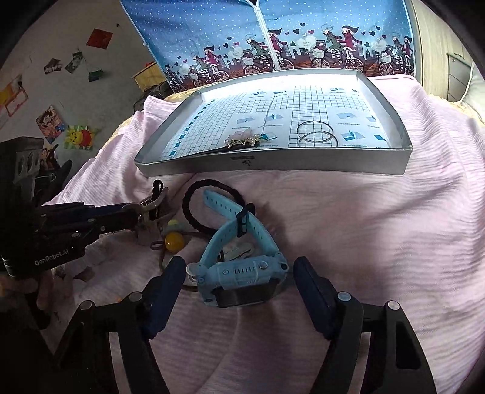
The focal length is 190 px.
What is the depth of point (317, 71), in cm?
24.8
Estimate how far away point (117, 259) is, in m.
0.151
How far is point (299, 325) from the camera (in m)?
0.089
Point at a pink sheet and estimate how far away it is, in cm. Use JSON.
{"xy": [376, 216], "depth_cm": 11.2}
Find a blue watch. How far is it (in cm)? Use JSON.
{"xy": [248, 281], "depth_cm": 9.3}
